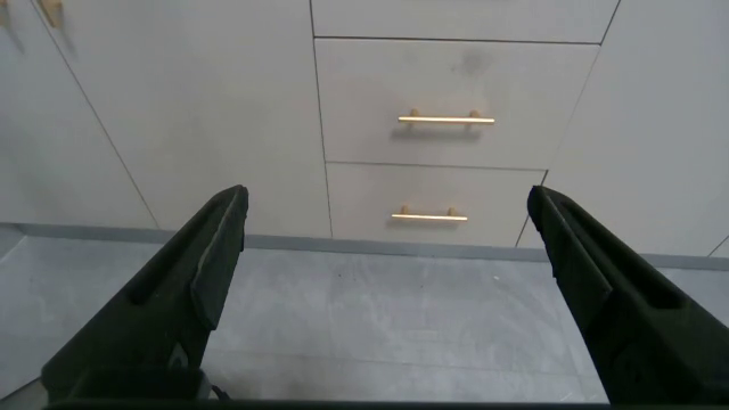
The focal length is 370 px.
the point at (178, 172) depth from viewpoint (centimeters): 77.1
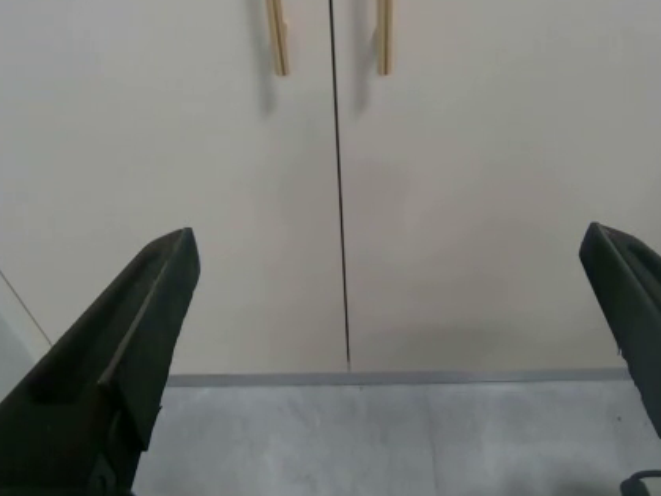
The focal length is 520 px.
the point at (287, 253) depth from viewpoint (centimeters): 56.9
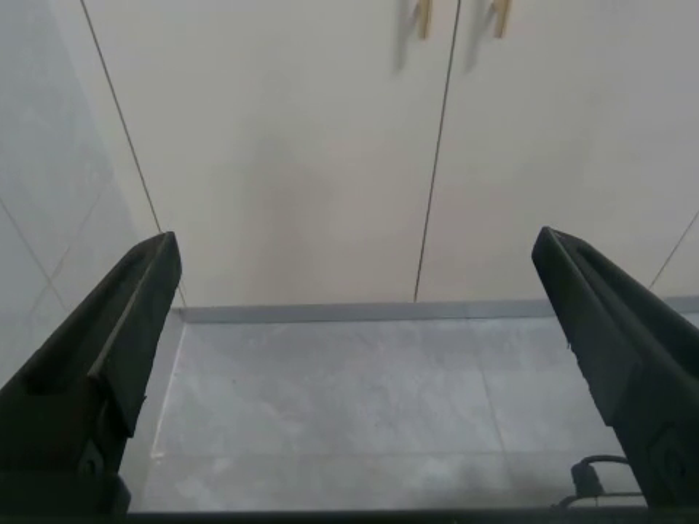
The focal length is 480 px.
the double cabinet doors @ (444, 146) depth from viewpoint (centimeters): 63.1
